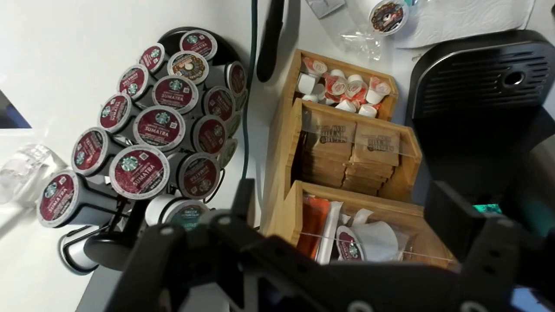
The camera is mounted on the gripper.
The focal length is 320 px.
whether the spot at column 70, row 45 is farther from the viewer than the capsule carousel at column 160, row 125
Yes.
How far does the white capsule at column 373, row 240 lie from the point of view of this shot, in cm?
30.9
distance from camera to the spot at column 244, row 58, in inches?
20.6
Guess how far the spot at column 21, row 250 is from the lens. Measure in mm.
651
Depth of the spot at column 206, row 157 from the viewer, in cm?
33.3
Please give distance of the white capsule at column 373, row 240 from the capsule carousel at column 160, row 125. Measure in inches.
9.6
